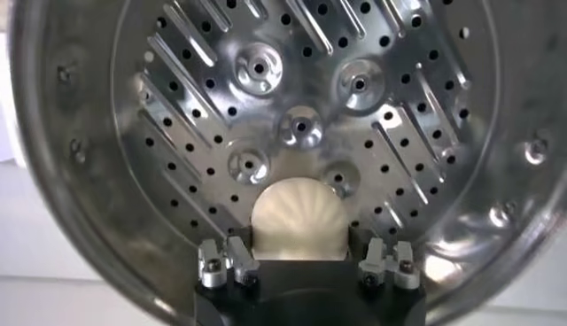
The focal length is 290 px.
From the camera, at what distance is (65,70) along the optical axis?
16.1cm

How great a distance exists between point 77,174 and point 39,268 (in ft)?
1.369

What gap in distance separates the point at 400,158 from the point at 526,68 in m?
0.091

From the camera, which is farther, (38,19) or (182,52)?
(182,52)

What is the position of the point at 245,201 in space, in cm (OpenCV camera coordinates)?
(-3.3, 3.0, 23.6)

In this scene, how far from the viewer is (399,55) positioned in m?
0.195

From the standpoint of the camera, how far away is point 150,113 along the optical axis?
21.3 cm

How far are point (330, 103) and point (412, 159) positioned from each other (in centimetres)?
7.7

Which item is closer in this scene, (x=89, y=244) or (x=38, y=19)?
(x=38, y=19)

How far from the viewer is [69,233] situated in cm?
16.5

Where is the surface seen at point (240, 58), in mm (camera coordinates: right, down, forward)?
(-32, -73, 199)

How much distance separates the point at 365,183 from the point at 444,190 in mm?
63

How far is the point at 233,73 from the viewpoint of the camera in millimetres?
203

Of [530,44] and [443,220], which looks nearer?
[530,44]

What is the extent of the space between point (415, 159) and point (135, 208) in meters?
0.213

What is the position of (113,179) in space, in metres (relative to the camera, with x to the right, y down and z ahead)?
(-0.123, 0.011, 0.204)

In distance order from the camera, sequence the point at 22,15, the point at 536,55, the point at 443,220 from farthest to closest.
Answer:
the point at 443,220
the point at 536,55
the point at 22,15

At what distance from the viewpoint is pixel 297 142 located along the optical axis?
0.217 meters

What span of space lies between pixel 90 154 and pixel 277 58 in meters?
0.139

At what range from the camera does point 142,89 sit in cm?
20.6

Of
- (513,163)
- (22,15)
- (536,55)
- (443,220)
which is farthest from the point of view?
(443,220)

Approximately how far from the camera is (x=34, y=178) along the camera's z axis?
0.499 ft

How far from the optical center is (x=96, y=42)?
17.4 cm
